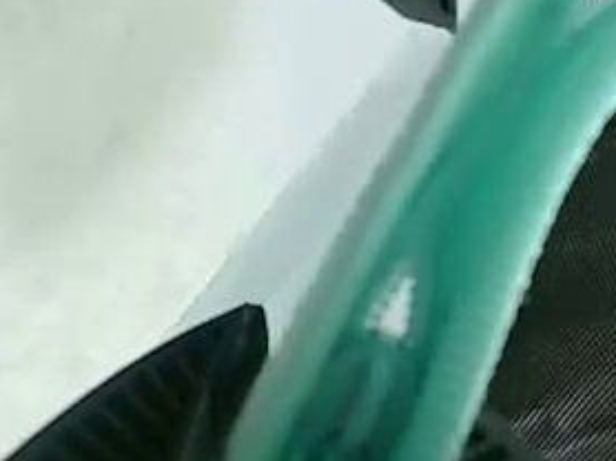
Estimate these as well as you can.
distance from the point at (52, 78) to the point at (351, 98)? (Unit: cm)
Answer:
The actual distance between the point at (52, 78) and the point at (351, 98) is close to 16.0 centimeters.
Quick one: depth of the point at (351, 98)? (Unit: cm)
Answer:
In this image, the depth of the point at (351, 98) is roughly 46.9 centimeters.
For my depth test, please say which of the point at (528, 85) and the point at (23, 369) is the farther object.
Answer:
Comparing the point at (528, 85) with the point at (23, 369), the object at greater depth is the point at (23, 369).
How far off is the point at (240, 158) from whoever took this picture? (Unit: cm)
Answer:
In this image, the depth of the point at (240, 158) is roughly 42.3 centimeters.
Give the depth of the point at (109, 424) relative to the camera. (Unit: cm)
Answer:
Seen from the camera, the point at (109, 424) lies at a depth of 11.0 centimeters.
